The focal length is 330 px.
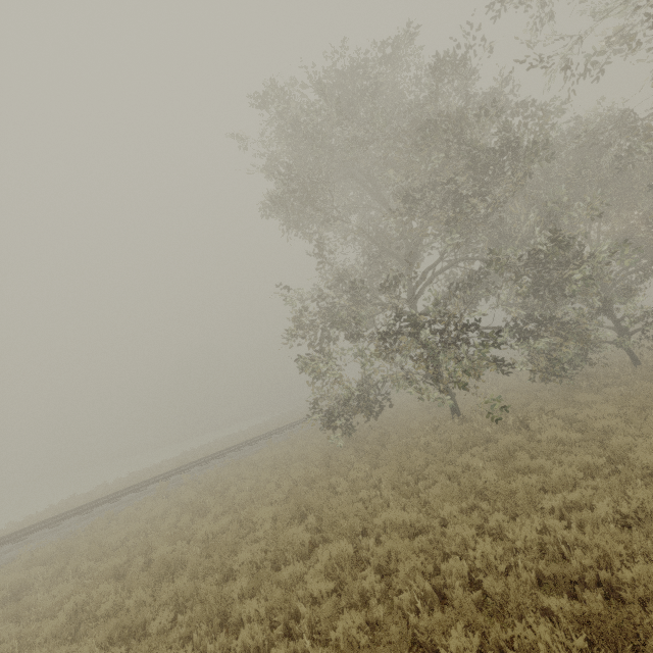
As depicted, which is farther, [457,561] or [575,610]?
[457,561]

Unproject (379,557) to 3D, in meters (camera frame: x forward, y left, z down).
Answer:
(6.41, -1.03, 4.54)

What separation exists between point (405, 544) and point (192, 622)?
3.98 meters

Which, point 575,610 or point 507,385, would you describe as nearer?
point 575,610

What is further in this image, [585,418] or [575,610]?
[585,418]

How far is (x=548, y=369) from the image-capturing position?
1228cm

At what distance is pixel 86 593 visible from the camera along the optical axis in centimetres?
805

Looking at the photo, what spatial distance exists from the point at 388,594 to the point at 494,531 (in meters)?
2.33

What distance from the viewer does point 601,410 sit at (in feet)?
33.0

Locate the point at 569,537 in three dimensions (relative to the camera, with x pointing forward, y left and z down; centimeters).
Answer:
(543, -405, 350)

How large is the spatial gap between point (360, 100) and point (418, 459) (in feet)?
43.3

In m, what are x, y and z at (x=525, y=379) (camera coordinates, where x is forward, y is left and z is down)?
(19.38, -11.84, 3.12)

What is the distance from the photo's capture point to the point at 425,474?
10094mm

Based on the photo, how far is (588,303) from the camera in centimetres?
1303

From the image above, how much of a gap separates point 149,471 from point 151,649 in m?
24.2

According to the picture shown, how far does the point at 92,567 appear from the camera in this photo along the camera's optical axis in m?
9.59

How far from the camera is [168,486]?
17.9 m

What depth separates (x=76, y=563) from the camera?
388 inches

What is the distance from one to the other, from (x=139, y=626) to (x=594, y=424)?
11.9 m

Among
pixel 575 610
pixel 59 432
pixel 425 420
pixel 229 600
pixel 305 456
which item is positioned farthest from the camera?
pixel 59 432

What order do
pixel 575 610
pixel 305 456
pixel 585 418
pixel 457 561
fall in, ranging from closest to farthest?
pixel 575 610 < pixel 457 561 < pixel 585 418 < pixel 305 456
